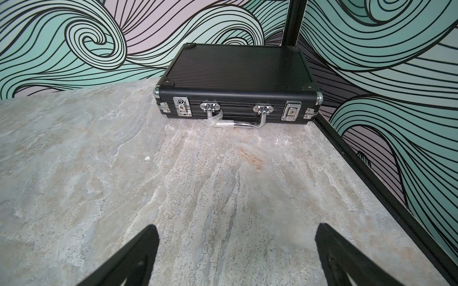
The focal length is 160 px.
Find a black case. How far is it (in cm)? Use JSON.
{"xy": [239, 76], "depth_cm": 31.3}
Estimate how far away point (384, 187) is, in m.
0.272
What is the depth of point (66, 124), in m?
0.301
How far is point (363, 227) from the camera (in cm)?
21.1
